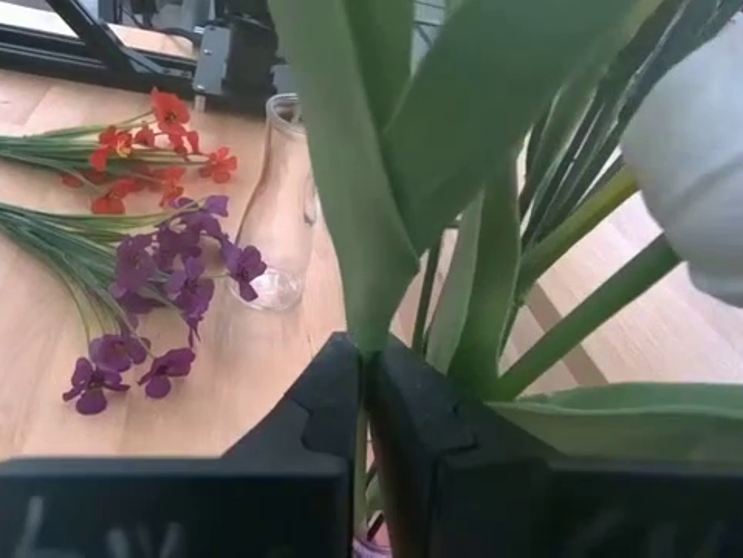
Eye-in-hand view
Would it be wrong to deny that the vase at <282, 210> is to the left of the blossom at <93, 380>, from the camera's perspective?
Answer:
No
If the photo were rotated 180 degrees, which side of the blossom at <93, 380> would the vase at <282, 210> be on, left or right?
Answer:
Left
If paint floods the photo upward from the bottom, does the blossom at <93, 380> stay clear of it longer than the vase at <282, 210>?
Answer:
No
